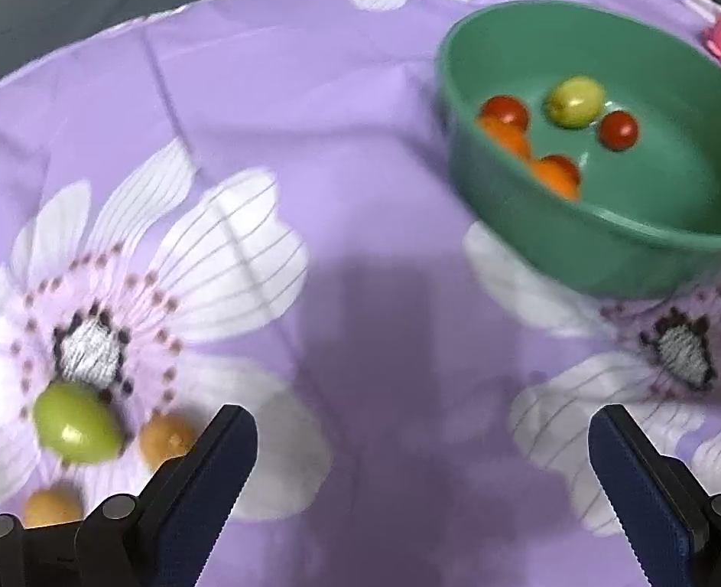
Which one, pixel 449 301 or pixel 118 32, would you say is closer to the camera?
pixel 449 301

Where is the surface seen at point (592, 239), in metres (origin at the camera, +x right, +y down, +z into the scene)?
(0.090, -0.021, 0.168)

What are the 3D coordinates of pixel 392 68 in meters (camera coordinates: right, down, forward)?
(0.019, -0.155, 0.298)

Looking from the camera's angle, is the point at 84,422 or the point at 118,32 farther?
the point at 118,32

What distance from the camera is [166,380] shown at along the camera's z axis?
207 millimetres

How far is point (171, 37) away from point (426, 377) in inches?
14.84

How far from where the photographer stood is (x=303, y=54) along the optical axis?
33.2 cm

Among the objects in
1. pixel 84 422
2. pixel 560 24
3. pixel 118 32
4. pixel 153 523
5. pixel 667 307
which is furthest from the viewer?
pixel 118 32

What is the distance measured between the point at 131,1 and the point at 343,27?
0.889 feet

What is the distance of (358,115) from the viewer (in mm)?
285

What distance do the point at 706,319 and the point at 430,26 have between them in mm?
308

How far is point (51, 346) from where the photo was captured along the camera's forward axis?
0.645 feet

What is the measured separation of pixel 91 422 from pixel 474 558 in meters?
0.164

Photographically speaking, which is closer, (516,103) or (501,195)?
(501,195)

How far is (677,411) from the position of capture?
0.146 m

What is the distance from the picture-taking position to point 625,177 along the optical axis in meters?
0.261

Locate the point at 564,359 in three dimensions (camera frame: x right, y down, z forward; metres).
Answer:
(0.079, 0.026, 0.171)

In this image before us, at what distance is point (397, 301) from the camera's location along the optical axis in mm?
205

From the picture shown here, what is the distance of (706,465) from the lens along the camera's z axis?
0.471ft

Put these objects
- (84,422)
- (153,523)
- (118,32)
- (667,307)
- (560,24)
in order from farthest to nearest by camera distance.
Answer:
(118,32) > (560,24) > (667,307) > (84,422) > (153,523)

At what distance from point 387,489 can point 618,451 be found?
0.106 m

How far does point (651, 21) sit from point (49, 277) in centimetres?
64.1

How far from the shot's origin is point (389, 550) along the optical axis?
0.161 meters
